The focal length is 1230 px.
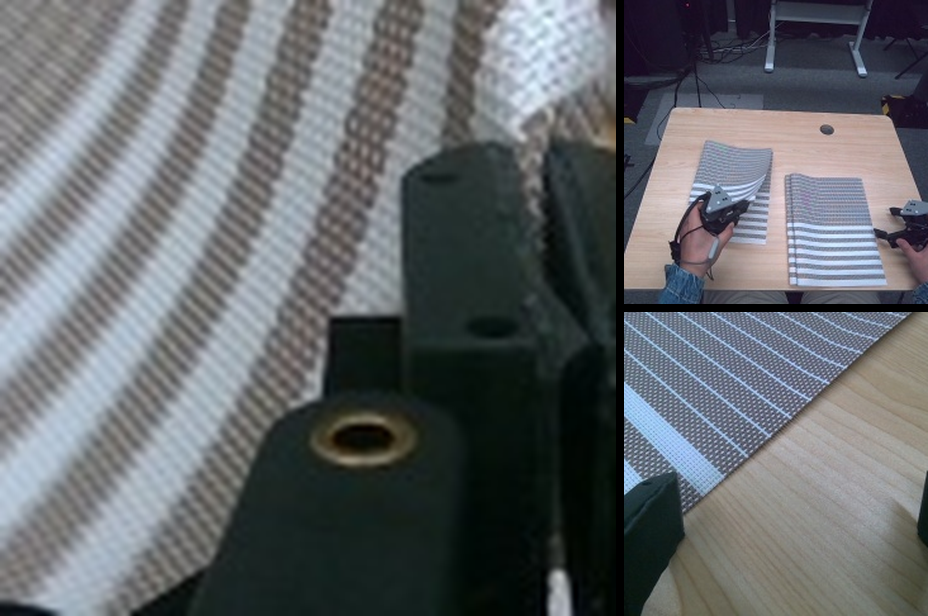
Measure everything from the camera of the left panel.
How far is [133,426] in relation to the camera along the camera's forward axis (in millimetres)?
206

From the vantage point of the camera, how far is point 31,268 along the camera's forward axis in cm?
22.6

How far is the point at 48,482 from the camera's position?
0.201 meters

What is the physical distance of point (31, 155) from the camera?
24.2 centimetres

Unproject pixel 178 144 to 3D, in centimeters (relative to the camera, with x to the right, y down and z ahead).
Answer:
(-2.4, -3.2, 24.1)

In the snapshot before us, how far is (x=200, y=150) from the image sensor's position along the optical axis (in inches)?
9.43

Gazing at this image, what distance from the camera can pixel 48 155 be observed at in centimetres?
24.2

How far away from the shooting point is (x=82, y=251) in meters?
0.228

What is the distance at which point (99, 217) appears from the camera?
0.764 ft

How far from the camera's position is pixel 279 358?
0.212 m
